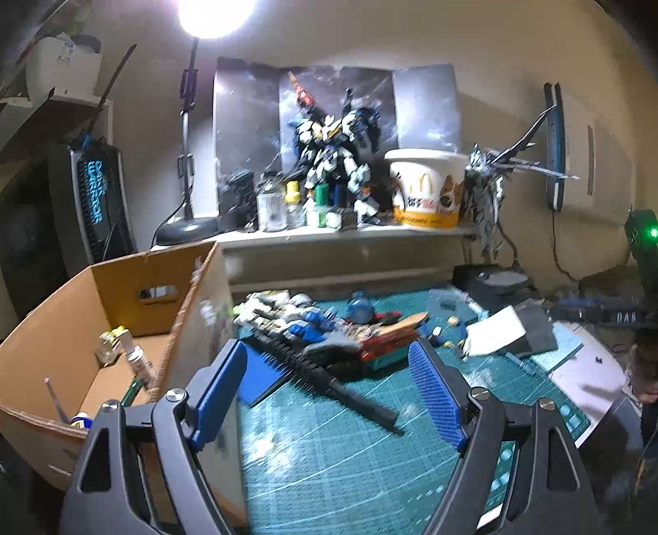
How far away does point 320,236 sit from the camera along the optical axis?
44.4 centimetres

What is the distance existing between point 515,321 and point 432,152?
30.8 cm

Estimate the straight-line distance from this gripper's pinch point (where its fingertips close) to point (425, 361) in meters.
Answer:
0.053

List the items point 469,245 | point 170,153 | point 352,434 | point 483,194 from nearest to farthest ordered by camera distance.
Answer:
point 352,434, point 483,194, point 170,153, point 469,245

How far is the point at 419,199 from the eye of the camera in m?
0.423

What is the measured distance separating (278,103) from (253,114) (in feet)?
0.246

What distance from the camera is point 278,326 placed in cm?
33.8

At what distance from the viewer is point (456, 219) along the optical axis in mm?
447

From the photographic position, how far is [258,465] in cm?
19.0

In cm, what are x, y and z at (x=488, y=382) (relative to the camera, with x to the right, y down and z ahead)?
(21.4, 14.2, 27.0)

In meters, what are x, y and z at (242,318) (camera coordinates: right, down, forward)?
(-0.128, 0.064, 0.363)

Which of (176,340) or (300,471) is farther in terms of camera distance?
(300,471)

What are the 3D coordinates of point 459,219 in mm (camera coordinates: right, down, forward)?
(299, -130, 515)

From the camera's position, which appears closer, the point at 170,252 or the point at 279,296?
the point at 170,252

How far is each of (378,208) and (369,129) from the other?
6.39 inches

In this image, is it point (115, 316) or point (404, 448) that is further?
point (115, 316)

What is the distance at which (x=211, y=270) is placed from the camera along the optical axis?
0.272m

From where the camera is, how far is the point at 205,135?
46.5 cm

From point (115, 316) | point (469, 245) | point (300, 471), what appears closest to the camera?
point (300, 471)

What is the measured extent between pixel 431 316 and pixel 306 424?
11.81 inches

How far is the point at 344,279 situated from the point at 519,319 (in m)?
0.364

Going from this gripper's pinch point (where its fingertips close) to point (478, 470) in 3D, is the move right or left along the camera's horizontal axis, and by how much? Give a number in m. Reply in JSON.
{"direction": "right", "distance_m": 0.038}

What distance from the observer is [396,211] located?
480 millimetres

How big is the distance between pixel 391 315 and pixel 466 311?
0.164 meters

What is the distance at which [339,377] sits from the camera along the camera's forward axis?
30.8cm

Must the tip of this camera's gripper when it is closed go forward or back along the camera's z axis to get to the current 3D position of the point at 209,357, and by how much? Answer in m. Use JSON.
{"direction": "forward", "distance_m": 0.069}

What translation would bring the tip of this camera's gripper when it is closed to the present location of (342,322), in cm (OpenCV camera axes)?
(2.3, 3.7, 26.6)
